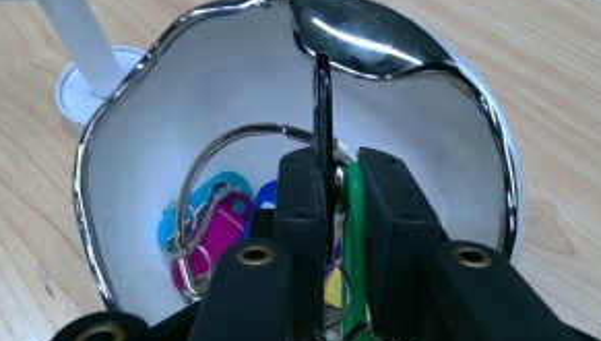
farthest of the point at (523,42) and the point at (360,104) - the point at (523,42)
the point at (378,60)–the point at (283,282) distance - 6.8cm
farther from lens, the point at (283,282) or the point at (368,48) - the point at (368,48)
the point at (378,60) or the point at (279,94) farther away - the point at (279,94)
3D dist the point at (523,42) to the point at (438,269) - 25.0cm
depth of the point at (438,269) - 7.1cm
